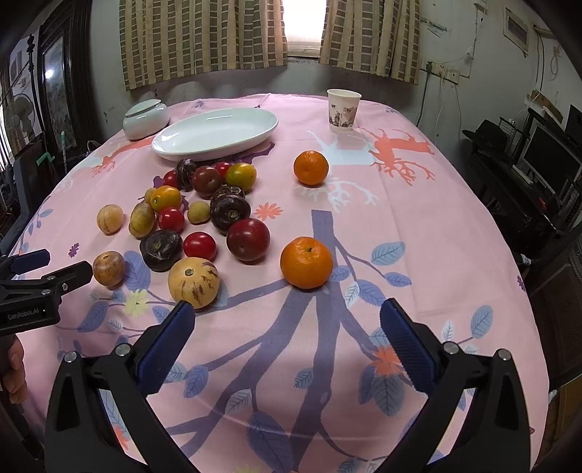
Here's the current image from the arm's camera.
**Is the width of the bright orange mandarin larger than 11 centimeters?
A. Yes
B. No**
B. No

**State whether the bright orange mandarin lies to the right or left of the pale yellow striped fruit at 194,277 as seen in the image.
A. right
B. left**
A. right

